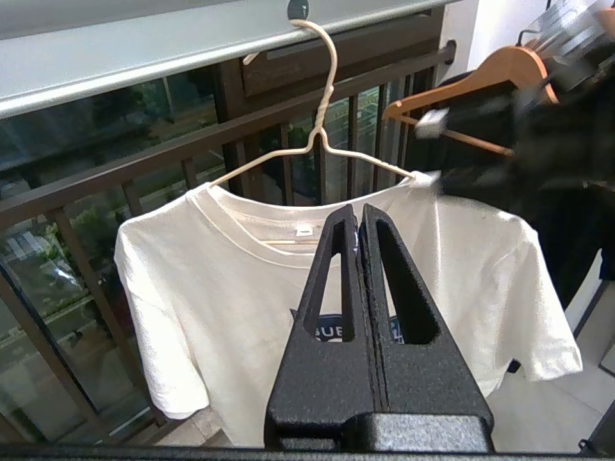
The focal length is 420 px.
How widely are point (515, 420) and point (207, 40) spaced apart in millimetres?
1514

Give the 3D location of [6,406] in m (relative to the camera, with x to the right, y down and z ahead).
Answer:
(-0.621, 0.364, 0.866)

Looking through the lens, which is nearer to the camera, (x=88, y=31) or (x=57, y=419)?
(x=88, y=31)

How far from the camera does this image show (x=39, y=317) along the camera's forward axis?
2.736 feet

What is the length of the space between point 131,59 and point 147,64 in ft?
0.045

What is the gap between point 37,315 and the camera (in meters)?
0.829

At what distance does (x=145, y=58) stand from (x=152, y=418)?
116.2 cm

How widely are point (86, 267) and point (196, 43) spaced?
0.678 meters

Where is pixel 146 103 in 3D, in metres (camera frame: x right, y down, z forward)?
(-0.305, -0.241, 0.801)

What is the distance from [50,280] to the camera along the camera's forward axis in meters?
0.820

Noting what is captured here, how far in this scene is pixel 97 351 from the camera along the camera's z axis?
3.158ft

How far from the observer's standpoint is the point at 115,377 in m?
1.036

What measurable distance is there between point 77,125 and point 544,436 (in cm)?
157.1

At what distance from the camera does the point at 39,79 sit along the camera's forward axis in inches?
9.79

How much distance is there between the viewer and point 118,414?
43.04 inches

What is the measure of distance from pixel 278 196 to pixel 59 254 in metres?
0.512

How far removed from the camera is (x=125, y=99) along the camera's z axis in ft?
2.542

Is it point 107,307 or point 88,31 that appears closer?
point 88,31

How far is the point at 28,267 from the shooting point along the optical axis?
2.565ft

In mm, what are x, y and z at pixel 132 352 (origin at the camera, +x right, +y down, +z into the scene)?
(-424, 297, 1018)
